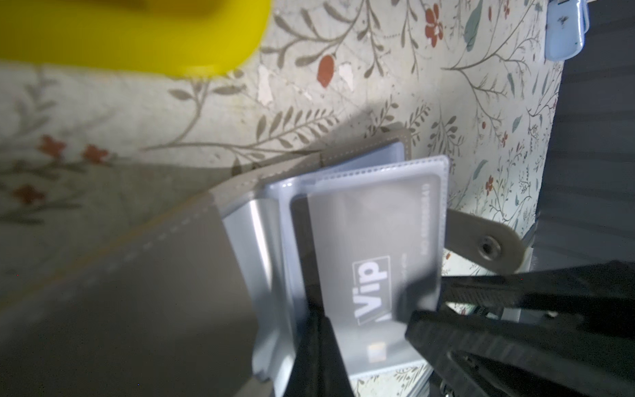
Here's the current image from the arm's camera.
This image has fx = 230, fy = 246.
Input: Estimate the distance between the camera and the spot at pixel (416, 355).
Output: 4.3 inches
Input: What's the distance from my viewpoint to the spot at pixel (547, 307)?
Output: 3.6 inches
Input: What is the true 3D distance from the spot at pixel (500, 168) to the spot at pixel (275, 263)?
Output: 10.2 inches
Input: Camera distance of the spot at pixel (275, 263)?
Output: 3.1 inches
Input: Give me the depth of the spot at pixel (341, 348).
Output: 4.0 inches
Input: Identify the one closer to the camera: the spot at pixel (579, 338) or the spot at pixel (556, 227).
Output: the spot at pixel (579, 338)
